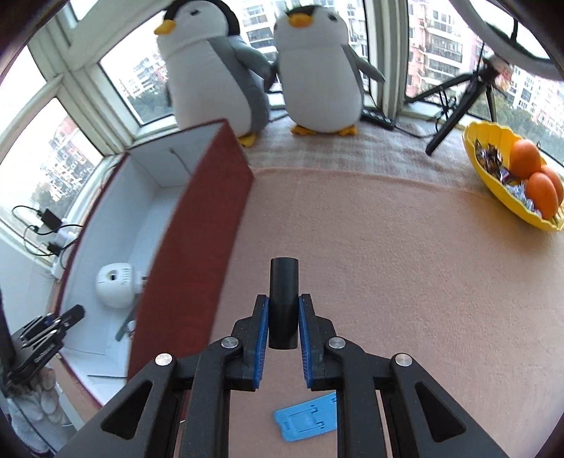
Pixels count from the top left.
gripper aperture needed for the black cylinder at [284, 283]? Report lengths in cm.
1.6

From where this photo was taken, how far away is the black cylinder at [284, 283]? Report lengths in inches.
4.4

